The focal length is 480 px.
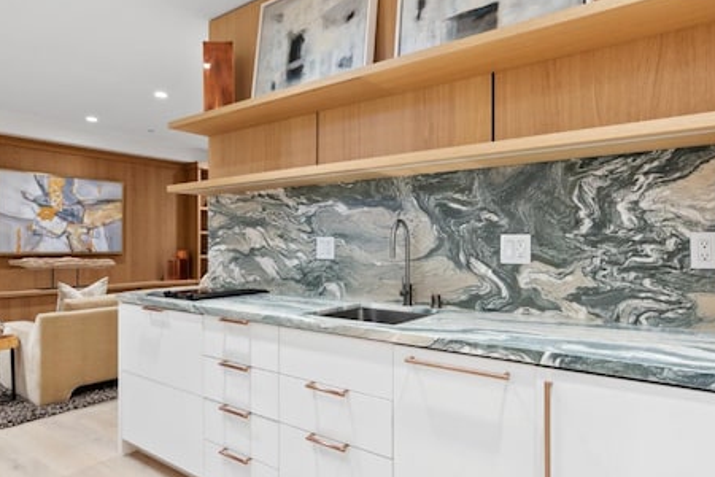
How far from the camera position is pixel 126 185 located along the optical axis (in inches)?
260

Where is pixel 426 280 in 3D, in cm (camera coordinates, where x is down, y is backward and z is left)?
(19, -221, -31)

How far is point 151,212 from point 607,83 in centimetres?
645

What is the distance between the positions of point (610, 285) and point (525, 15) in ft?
3.47

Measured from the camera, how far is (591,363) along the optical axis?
1228 mm

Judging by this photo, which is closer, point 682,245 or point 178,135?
point 682,245

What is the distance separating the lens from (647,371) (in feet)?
3.80

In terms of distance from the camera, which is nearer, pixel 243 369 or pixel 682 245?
pixel 682 245

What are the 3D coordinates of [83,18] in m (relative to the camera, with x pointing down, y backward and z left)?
(-1.38, -3.02, 1.72)

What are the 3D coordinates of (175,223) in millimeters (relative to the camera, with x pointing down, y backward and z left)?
(-225, -7202, 2731)

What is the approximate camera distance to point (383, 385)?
1.60m

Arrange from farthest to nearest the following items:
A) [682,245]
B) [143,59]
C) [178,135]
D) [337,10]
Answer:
[178,135] > [143,59] > [337,10] > [682,245]

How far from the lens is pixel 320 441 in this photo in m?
1.75

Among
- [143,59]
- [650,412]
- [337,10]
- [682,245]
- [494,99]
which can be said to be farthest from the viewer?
[143,59]

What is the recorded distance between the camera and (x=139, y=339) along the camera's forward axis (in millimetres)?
2551

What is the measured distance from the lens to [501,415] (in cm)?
137

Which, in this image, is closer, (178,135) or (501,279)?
(501,279)

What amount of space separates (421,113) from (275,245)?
117 cm

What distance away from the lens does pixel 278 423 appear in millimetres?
1903

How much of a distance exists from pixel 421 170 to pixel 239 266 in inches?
56.3

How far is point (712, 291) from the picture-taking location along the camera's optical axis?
159cm

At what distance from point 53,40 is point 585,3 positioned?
3.40m

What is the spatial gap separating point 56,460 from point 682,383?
2.96 m
